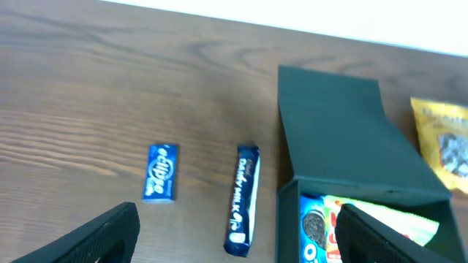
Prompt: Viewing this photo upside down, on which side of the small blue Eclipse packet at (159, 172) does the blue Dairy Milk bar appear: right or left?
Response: left

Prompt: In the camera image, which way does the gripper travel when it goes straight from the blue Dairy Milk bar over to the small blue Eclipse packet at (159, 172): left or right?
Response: left

